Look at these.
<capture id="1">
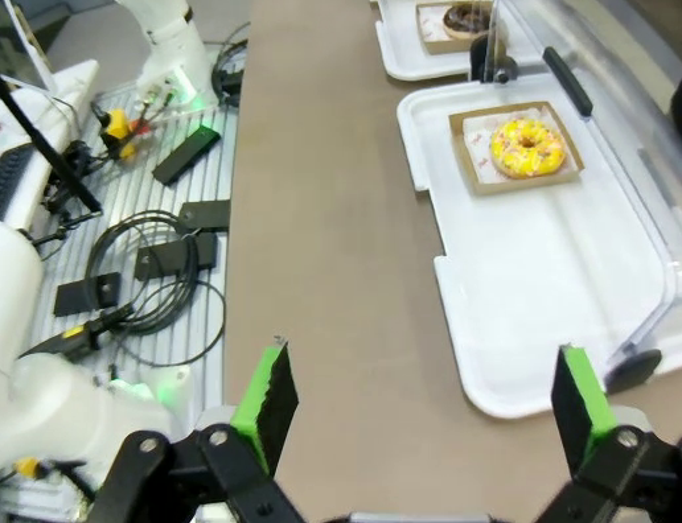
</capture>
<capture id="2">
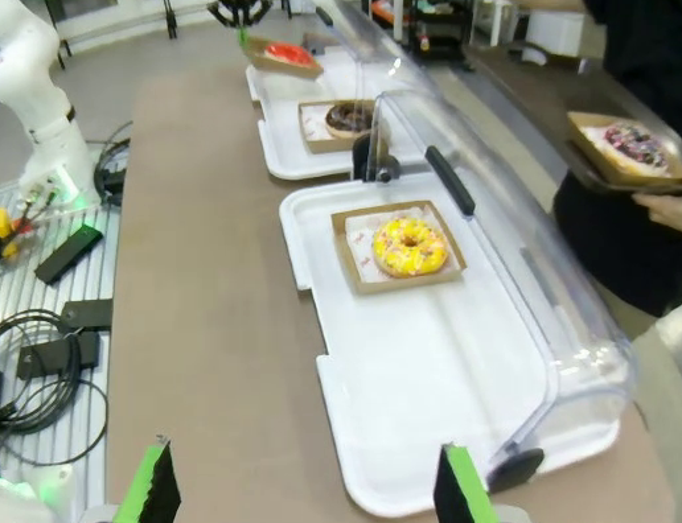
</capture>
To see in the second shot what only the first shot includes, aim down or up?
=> Down
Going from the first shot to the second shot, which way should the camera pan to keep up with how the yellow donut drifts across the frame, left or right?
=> Left
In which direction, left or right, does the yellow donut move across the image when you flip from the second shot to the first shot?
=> Right
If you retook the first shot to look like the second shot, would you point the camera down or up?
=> Up
